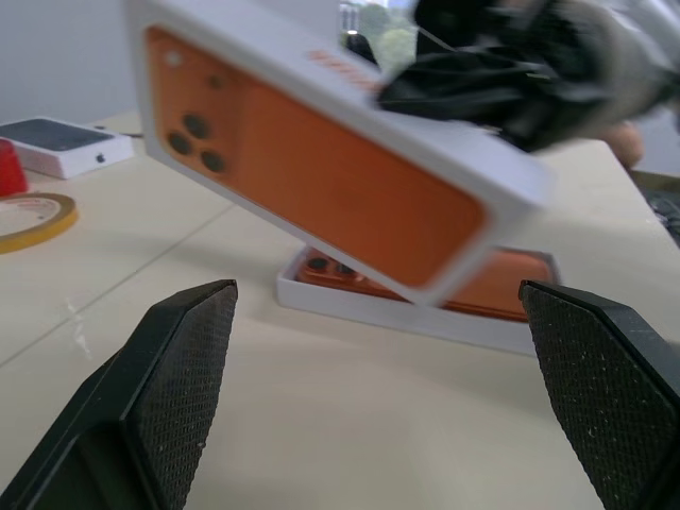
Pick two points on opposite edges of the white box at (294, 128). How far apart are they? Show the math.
Actual span ≈ 16.8 cm
Edge pixels: (131, 37), (500, 244)
Apparent span = √((500 − 131)² + (244 − 37)²) = 423 px
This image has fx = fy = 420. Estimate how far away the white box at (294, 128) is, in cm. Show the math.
Distance = focal length × actual span / apparent span = 420 × 16.8 / 423 = 16.7 cm
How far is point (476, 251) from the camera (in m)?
0.17
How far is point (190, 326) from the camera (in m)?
0.07
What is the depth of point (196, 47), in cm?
15.6
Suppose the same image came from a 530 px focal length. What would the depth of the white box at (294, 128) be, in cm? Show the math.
Distance = focal length × actual span / apparent span = 530 × 16.8 / 423 = 21.0 cm
